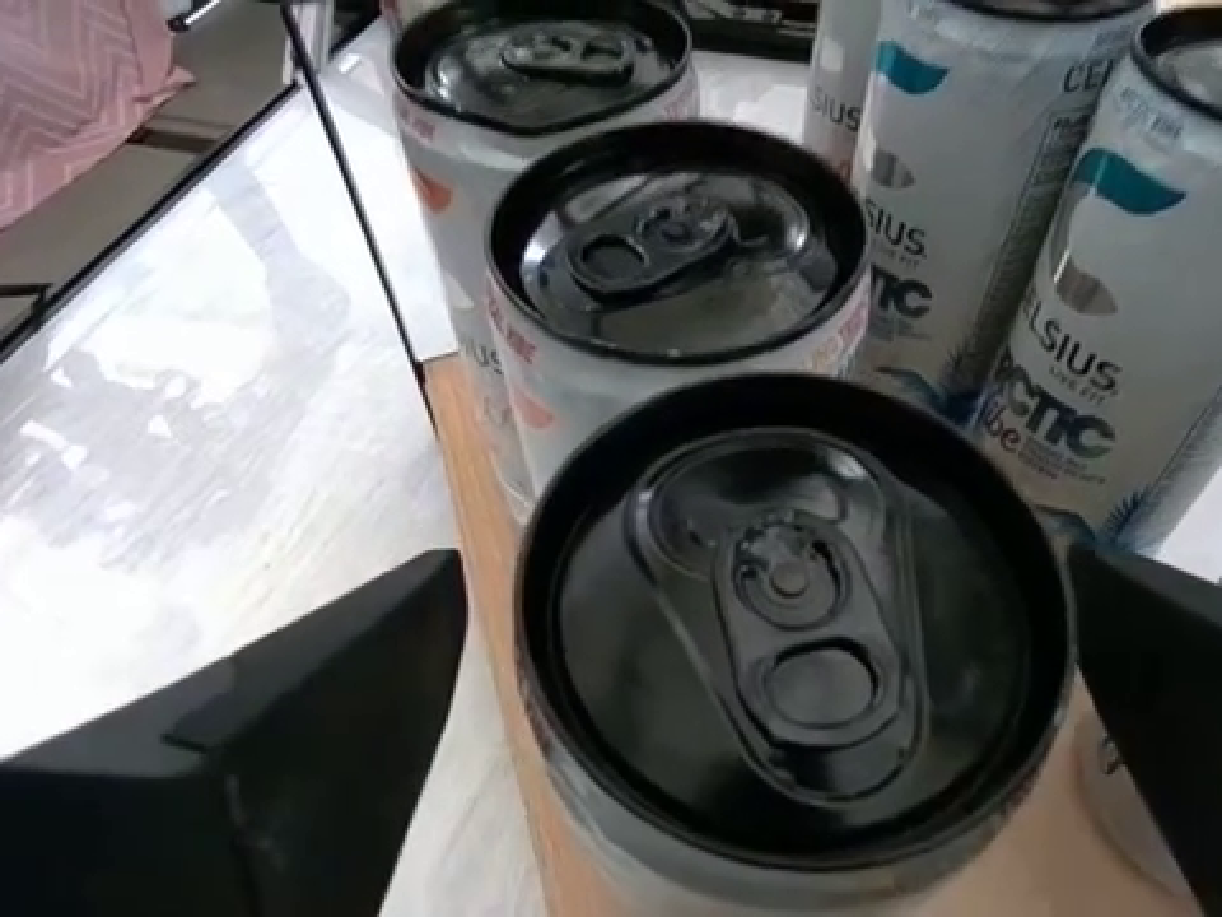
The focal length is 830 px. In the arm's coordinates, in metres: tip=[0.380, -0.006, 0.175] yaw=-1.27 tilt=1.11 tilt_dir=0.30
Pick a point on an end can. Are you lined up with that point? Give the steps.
End can: at (793, 612)
Where the gripper would land if lowered straight down: (763, 595)
Offset right in the image ≈ 0.001 m
Offset up in the image ≈ -0.015 m
Image right, in the arm's axes = (cos(yaw), sin(yaw)) = (cos(-1.27), sin(-1.27)) = (0.296, -0.955)
Image up, in the arm's axes = (-sin(yaw), cos(yaw)) = (0.955, 0.296)
Move = offset right × image right + offset up × image up = 0.001 × (0.296, -0.955) + (-0.015) × (0.955, 0.296) = (-0.014, -0.005) m
New position = tip + move = (0.380, -0.006) + (-0.014, -0.005) = (0.366, -0.011) m
Length of the move = √((-0.014)² + (-0.005)²) = 0.015 m
Lined up (within 0.02 m)? 0.015 < 0.02, so yes
